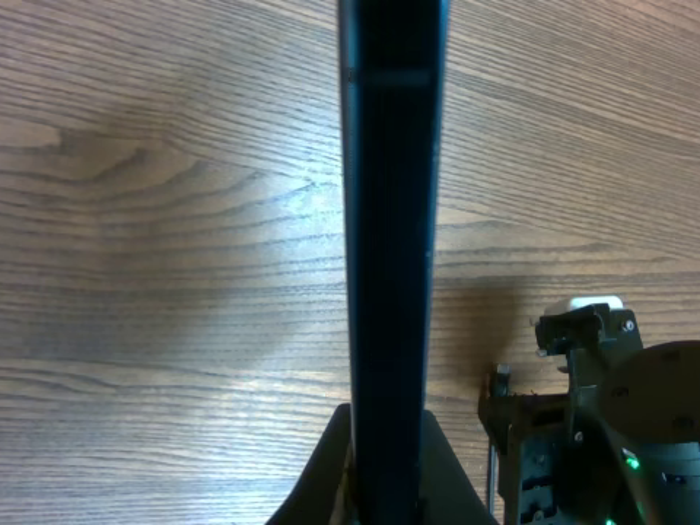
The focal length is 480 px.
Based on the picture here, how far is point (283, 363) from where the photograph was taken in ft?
0.998

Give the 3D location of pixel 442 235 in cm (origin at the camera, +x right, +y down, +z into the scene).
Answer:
(6.4, -1.8, 32.0)

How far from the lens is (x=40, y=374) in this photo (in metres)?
0.271

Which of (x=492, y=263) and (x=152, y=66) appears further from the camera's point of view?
(x=492, y=263)

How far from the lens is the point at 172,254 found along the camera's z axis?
279 millimetres

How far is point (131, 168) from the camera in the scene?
26.8 cm

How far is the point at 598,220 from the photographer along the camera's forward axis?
35.1 centimetres

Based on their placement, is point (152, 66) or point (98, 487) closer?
point (152, 66)

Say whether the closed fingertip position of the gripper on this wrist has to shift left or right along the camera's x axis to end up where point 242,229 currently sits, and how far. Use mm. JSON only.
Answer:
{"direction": "left", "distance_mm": 71}

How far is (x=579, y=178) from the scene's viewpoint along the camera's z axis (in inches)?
13.44

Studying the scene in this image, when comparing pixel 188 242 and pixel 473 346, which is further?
pixel 473 346

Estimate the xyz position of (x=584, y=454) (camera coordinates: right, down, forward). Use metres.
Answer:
(0.124, 0.102, 0.238)

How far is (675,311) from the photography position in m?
0.386

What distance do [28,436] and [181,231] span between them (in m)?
0.138

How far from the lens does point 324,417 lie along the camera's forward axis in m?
0.317

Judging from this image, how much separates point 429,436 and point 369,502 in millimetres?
14

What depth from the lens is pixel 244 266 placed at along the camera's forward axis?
0.950ft

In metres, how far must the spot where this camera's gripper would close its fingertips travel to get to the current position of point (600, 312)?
0.202

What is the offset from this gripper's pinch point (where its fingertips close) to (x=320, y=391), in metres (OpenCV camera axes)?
(-0.027, 0.050, 0.218)

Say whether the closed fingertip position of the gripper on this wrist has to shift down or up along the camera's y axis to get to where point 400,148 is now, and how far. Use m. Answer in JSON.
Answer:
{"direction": "up", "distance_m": 0.045}

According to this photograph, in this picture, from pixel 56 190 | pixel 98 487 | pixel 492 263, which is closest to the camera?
pixel 56 190

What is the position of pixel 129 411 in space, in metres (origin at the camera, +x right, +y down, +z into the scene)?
(-0.126, 0.086, 0.285)

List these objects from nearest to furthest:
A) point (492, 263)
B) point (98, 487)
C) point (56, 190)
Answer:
point (56, 190) → point (98, 487) → point (492, 263)

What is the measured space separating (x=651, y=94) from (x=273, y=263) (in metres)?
0.315

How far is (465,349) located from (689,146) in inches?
10.03

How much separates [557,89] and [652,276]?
0.178 m

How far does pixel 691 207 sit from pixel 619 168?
0.089 meters
